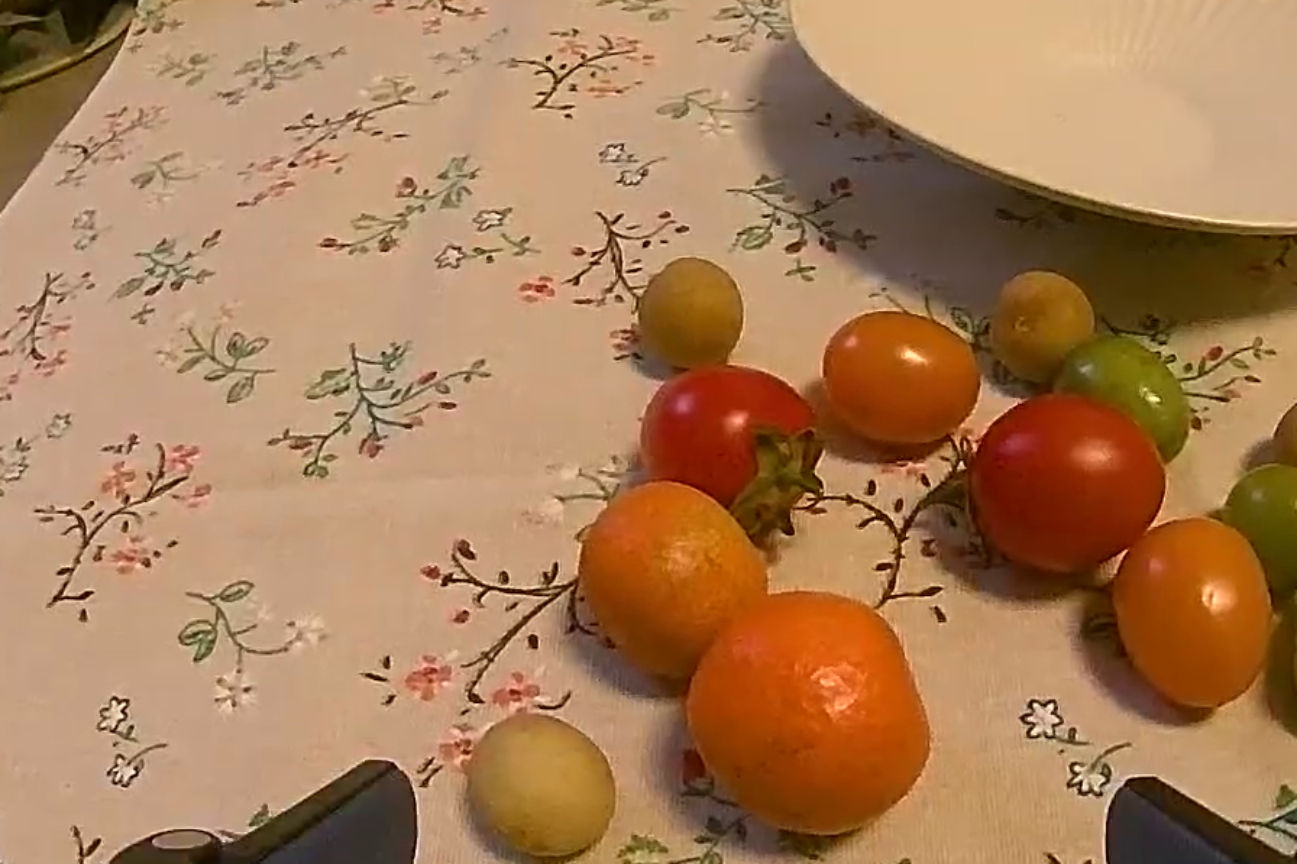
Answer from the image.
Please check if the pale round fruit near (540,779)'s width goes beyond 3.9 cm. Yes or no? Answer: no
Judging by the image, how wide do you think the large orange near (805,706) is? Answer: 3.7 cm
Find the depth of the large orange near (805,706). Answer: 17.1 cm
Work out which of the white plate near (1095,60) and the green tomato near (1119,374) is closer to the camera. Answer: the green tomato
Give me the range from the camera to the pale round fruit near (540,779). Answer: 18.2 cm
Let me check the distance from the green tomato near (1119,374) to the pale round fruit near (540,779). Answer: 14.8 cm
